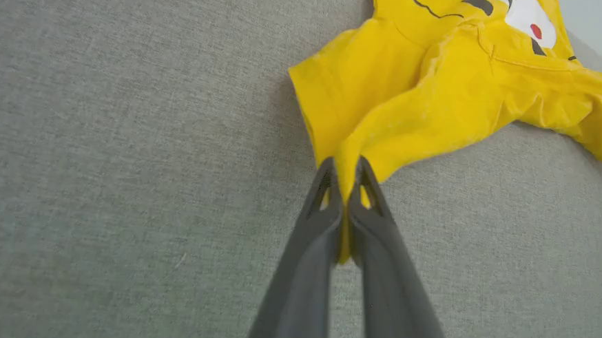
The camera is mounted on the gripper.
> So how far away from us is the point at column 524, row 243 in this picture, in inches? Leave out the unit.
8.4
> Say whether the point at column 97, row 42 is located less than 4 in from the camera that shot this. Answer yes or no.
No.
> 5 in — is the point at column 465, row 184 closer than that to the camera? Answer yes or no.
No.
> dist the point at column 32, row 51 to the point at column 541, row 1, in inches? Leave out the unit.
18.1
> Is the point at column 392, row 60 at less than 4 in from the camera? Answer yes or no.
No.
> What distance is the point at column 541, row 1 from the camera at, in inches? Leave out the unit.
13.5
